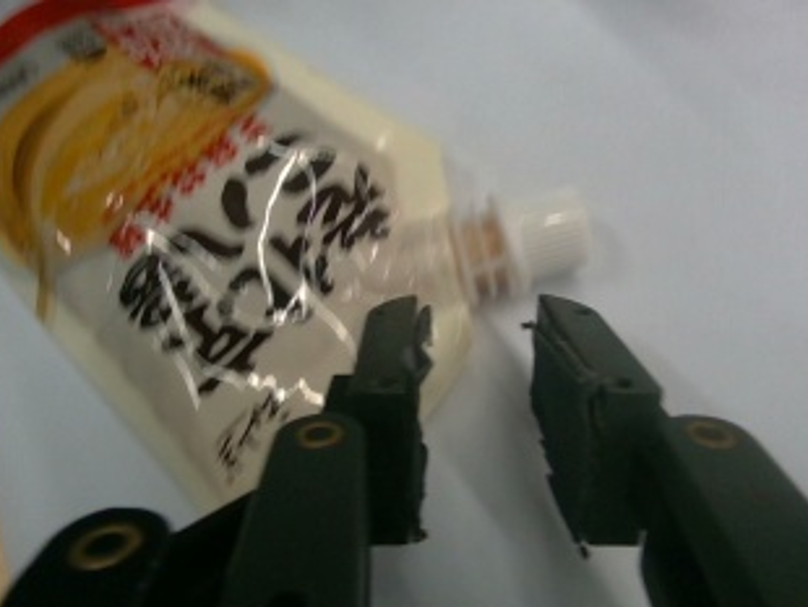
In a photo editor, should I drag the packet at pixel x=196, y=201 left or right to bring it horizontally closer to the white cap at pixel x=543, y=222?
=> Right.
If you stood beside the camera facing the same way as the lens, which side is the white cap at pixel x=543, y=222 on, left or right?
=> Right.
